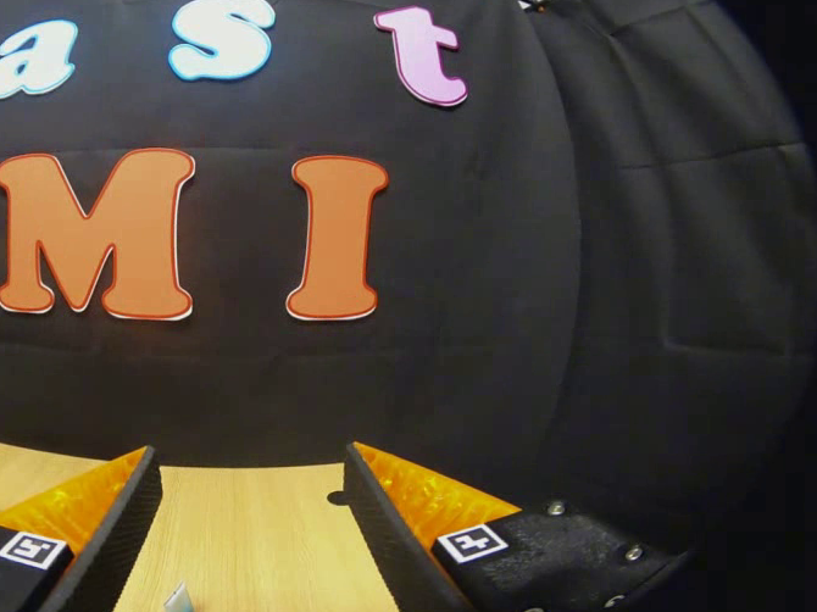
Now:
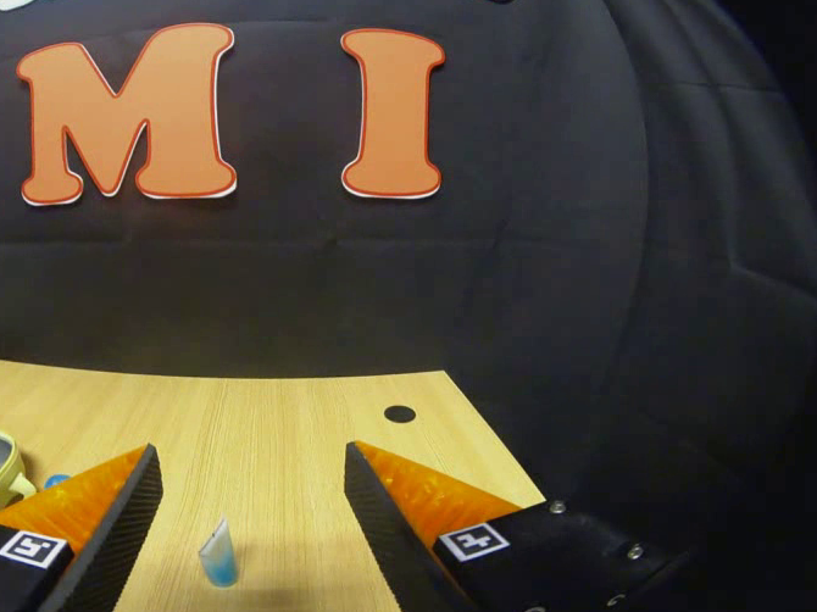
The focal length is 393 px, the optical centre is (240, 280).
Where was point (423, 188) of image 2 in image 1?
[360, 309]
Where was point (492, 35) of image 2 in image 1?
[436, 147]
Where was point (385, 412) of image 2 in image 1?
[328, 497]
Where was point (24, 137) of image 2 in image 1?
[1, 244]
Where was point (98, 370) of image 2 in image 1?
[63, 456]
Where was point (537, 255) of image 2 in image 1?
[469, 355]
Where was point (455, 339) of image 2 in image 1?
[390, 433]
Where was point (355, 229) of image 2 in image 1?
[298, 347]
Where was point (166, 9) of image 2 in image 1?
[135, 126]
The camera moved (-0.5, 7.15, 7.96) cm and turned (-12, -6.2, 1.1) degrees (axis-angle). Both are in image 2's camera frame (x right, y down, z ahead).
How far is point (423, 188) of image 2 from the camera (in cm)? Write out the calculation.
In image 1: (360, 309)
Lens distortion: too large to triangulate
Depth ≈ 53.4 cm
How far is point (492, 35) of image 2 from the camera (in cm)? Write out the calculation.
In image 1: (436, 147)
Lens distortion: too large to triangulate
Depth ≈ 42.2 cm
